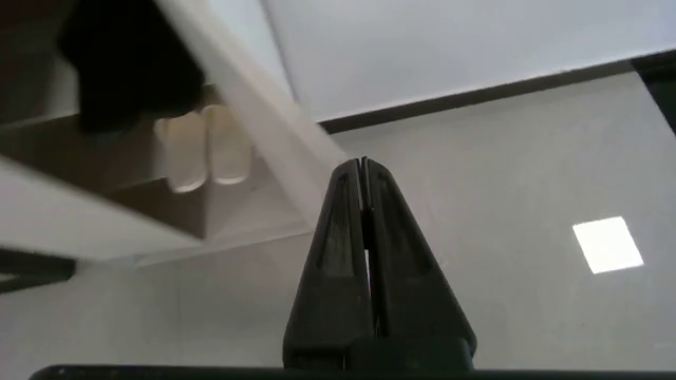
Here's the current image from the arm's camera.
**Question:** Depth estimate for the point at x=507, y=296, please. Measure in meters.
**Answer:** It's 0.915 meters away.

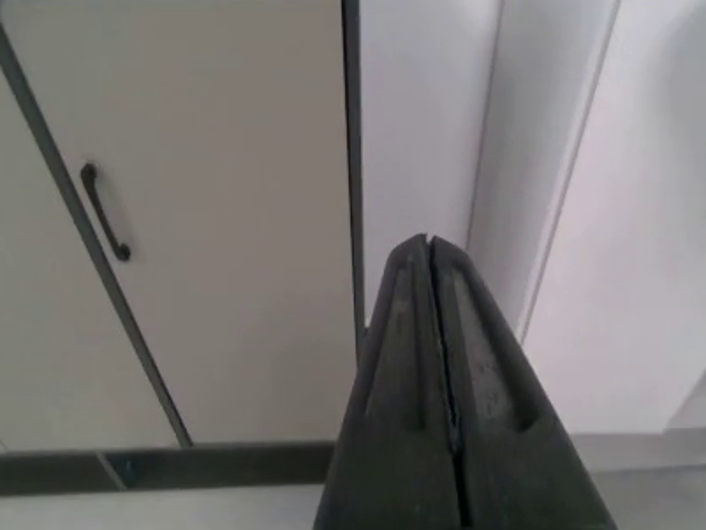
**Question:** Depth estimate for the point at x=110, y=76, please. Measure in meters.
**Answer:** It's 0.485 meters away.

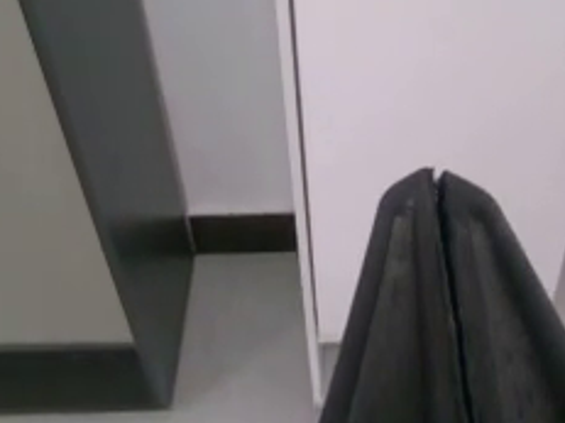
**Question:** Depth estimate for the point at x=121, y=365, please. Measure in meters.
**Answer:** It's 1.039 meters away.

